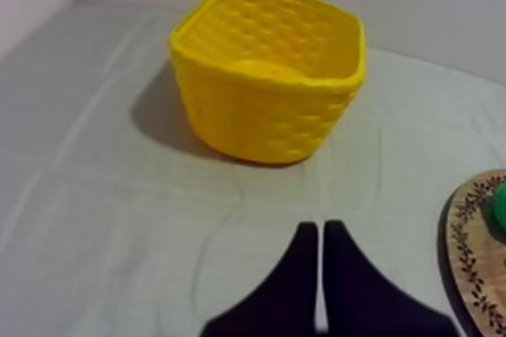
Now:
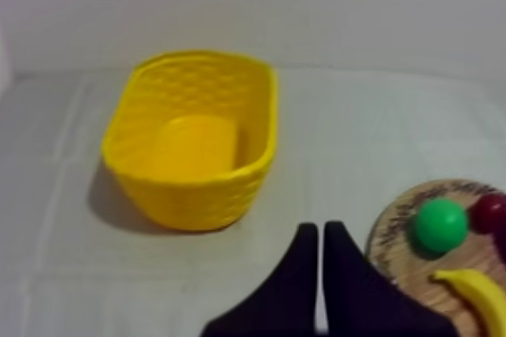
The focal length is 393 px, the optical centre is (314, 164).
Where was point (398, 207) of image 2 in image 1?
[475, 184]
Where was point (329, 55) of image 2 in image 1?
[407, 42]
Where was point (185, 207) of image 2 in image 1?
[250, 118]
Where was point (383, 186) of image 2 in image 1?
[457, 165]
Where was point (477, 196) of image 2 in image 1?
out of view
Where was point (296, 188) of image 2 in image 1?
[367, 147]
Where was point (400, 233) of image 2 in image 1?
[477, 210]
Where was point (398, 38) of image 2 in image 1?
[476, 38]
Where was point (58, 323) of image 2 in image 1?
[56, 227]
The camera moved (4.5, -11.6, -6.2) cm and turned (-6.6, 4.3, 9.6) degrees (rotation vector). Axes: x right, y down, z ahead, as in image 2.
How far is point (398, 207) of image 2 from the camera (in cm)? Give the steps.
Match in image 1: (475, 184)
Lens distortion: too large to triangulate
Depth by eye ≈ 52.0 cm
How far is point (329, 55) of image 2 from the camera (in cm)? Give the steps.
Match in image 1: (407, 42)
Lens distortion: too large to triangulate
Depth by eye ≈ 71.4 cm
